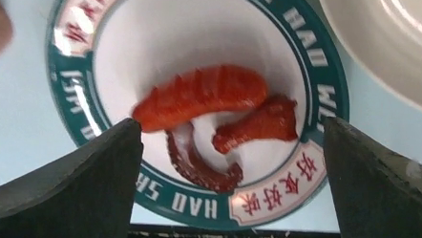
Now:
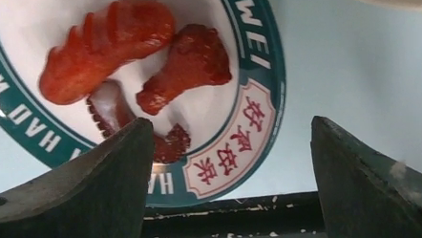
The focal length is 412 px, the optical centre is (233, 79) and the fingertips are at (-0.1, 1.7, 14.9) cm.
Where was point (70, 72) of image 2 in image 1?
[169, 109]
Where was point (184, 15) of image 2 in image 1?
[273, 87]
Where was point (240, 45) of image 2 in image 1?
[309, 115]
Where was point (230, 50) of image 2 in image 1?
[299, 117]
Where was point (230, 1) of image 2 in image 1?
[312, 84]
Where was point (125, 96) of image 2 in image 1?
[194, 134]
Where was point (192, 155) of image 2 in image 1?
[239, 189]
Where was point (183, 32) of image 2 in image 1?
[274, 99]
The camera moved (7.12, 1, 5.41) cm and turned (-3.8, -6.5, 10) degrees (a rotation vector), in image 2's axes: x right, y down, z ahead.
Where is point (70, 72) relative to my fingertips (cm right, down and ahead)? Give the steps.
Match in image 1: (169, 109)
Lens distortion: small
Corrected for the turn = (169, 109) rotated by (3.8, 6.5, -10) degrees = (220, 88)
Disparity in x = 220 - 70 = 150 px
Pixels from centre = 220 - 233 = -13 px
Depth = (focal length * move right - pixels from centre * move ahead) / disparity = (412 * 7.12 - (-13) * 5.41) / 150 = (2933.44 - (-70.33)) / 150 = 3003.77 / 150 = 20.0 cm
Right of the camera = (x - centre x) * depth / focal length = (70 - 233) * 20.0 / 412 = -7.9 cm
Down from the camera = (y - centre y) * depth / focal length = (72 - 79) * 20.0 / 412 = -0.3 cm
Offset = (right, down, depth) - fingertips = (-7.9, -0.3, 20.0) - (-0.1, 1.7, 14.9) = (-7.8, -2.0, 5.1) cm
Between the fingers? no
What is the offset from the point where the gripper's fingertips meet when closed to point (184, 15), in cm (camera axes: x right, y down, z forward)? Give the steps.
Match in image 1: (273, 87)
Lens distortion: small
Corrected for the turn = (273, 87) rotated by (3.8, 6.5, -10) degrees = (319, 48)
Disparity in x = 319 - 184 = 135 px
Pixels from centre = 319 - 233 = 86 px
Depth = (focal length * move right - pixels from centre * move ahead) / disparity = (412 * 7.12 - 86 * 5.41) / 135 = (2933.44 - 465.26) / 135 = 2468.18 / 135 = 18.3 cm
Right of the camera = (x - centre x) * depth / focal length = (184 - 233) * 18.3 / 412 = -2.2 cm
Down from the camera = (y - centre y) * depth / focal length = (15 - 79) * 18.3 / 412 = -2.8 cm
Offset = (right, down, depth) - fingertips = (-2.2, -2.8, 18.3) - (-0.1, 1.7, 14.9) = (-2.1, -4.5, 3.4) cm
Between the fingers? no
